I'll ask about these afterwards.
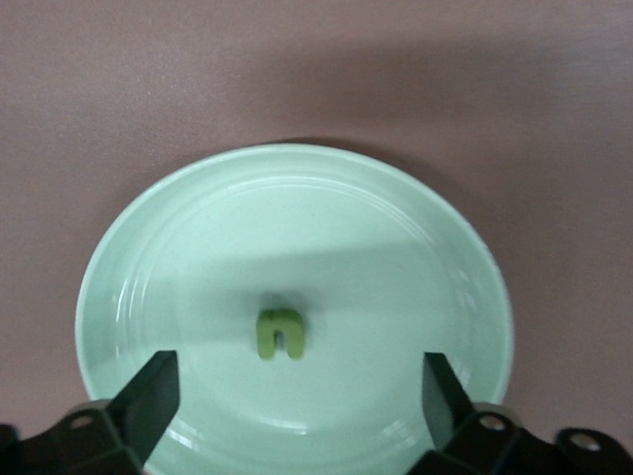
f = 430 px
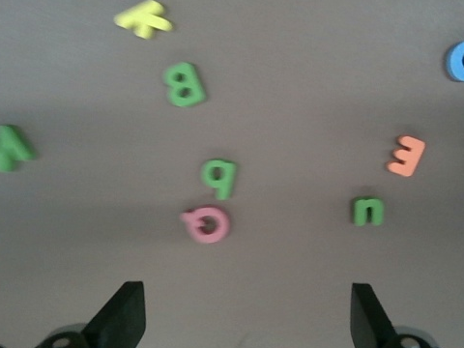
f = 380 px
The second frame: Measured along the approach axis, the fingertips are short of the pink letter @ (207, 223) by 156 millimetres.
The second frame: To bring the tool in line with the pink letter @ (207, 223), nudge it left.
